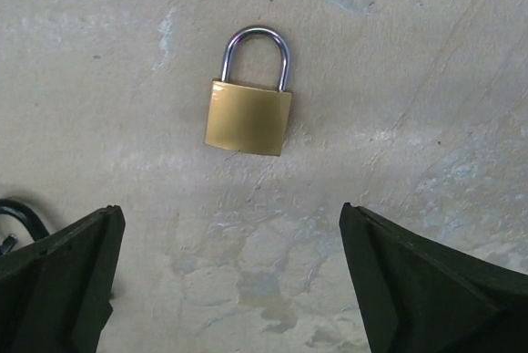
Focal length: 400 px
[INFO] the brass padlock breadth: 0.035m
